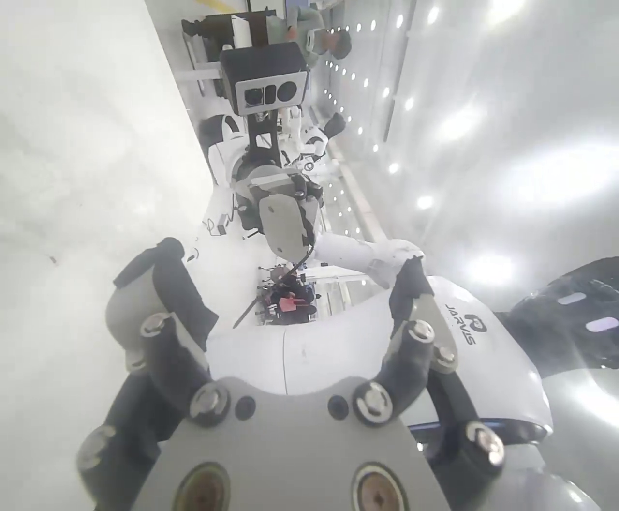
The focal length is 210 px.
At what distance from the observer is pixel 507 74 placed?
294.8 centimetres

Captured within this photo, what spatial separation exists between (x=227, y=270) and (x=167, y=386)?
2731 mm

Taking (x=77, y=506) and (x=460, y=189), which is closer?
(x=77, y=506)

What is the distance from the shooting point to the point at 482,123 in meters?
3.318

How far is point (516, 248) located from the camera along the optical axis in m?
3.131

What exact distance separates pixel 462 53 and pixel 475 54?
266mm

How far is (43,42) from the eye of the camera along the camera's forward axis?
0.804 feet

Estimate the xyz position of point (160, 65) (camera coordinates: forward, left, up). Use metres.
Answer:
(0.473, 0.300, 0.414)

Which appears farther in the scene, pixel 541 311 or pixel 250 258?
pixel 250 258

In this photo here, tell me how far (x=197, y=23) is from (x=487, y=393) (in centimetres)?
315.3

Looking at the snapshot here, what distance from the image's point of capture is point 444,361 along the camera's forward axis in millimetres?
76

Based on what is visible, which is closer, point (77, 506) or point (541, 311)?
point (77, 506)

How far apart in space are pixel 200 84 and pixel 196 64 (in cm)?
16.4

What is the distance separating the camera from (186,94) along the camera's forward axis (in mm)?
1958

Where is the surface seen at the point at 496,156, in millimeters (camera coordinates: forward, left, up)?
(3198, -2956, 1444)

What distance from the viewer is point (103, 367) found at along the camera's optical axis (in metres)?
0.278

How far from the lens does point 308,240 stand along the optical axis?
0.535 feet
